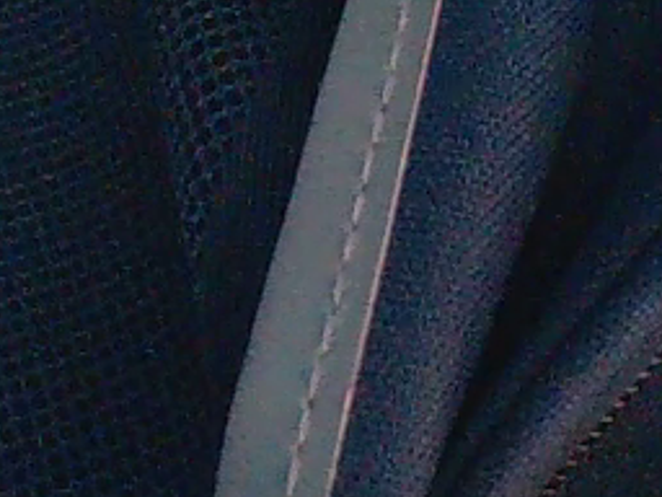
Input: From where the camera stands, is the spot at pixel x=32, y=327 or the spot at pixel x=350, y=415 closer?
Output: The spot at pixel x=350, y=415 is closer to the camera.
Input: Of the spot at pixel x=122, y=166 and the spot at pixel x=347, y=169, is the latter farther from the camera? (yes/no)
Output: no
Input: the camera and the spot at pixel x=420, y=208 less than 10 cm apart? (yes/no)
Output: yes
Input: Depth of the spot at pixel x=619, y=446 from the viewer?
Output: Maybe 9.5 cm.
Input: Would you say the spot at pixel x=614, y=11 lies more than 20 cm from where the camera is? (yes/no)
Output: no
